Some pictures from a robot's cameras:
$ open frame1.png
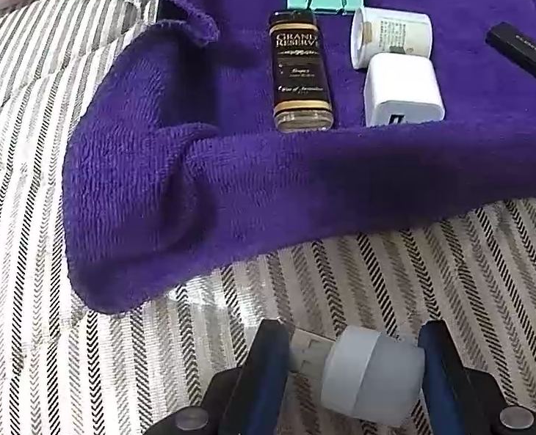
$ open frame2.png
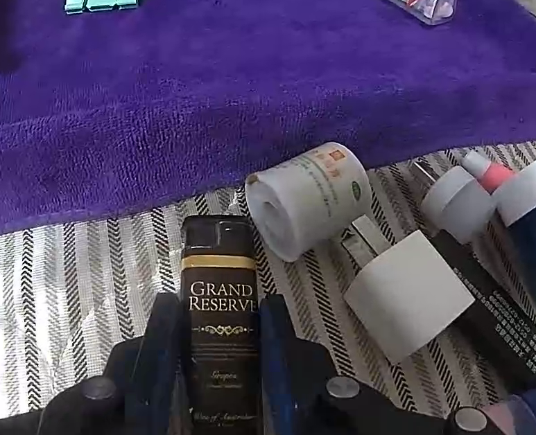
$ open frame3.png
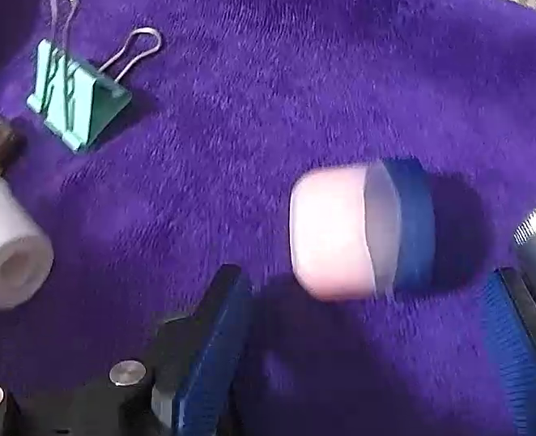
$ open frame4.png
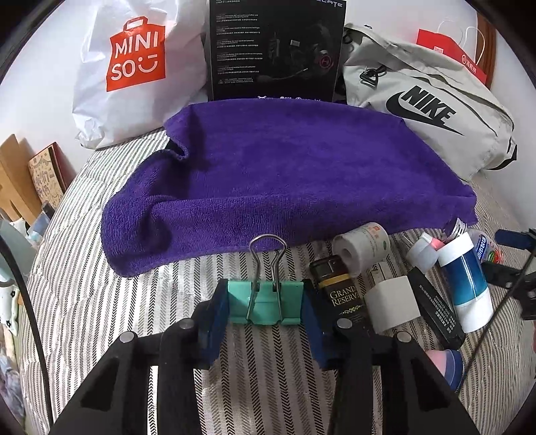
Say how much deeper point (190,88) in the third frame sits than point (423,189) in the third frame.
5.0 centimetres
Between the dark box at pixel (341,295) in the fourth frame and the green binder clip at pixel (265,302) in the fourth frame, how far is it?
4.6 centimetres
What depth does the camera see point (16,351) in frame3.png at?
14.4 centimetres
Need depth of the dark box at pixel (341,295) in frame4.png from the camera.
11.4 centimetres
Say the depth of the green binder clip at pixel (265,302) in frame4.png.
10.8 centimetres
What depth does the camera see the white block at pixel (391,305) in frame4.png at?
9.4 centimetres
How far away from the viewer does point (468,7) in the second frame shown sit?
24.1 centimetres
